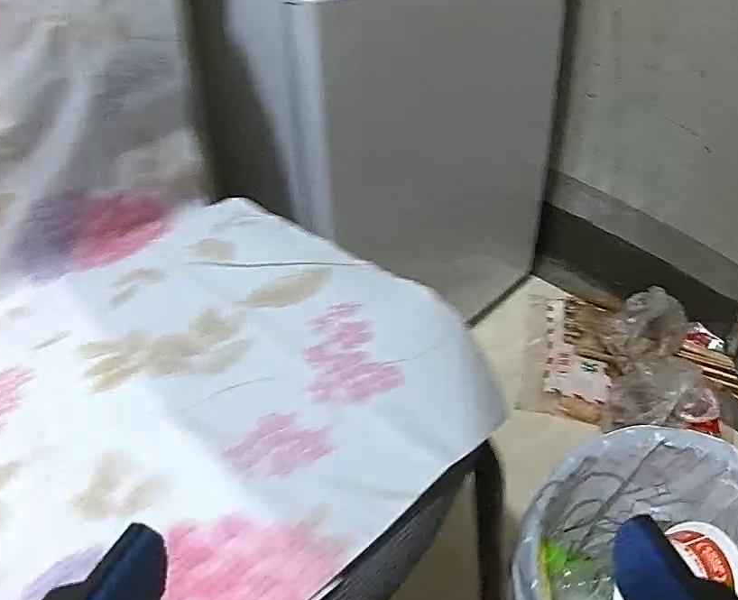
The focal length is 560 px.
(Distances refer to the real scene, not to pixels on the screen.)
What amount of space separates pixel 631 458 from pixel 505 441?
345 mm

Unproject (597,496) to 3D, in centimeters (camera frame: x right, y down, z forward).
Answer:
(22.7, 19.0, 49.3)

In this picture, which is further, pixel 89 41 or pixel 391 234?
pixel 391 234

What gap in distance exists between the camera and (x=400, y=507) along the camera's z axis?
223mm

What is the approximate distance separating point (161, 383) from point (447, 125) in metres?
0.536

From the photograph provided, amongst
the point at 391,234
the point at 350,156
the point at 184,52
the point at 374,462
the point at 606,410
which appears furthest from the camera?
the point at 606,410

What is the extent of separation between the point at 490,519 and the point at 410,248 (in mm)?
486

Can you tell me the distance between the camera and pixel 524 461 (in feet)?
2.566

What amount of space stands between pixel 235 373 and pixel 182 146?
275mm

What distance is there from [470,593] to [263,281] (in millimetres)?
507

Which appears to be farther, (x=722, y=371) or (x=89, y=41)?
(x=722, y=371)

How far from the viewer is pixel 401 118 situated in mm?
632

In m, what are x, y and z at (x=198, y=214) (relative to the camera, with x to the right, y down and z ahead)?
(-0.143, -0.075, 0.454)

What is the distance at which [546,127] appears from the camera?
35.02 inches

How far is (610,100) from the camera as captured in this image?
88.6 cm

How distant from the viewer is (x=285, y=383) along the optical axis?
0.282 m

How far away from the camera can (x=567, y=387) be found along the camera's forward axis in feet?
2.757

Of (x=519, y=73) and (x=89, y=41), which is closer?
(x=89, y=41)

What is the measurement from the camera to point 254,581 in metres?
0.201

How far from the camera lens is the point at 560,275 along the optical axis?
1.113 m

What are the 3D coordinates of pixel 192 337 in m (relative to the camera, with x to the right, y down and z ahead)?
(-0.106, 0.021, 0.322)

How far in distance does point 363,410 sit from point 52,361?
0.218m

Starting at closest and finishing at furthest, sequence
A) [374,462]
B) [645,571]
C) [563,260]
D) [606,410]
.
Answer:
[645,571] → [374,462] → [606,410] → [563,260]
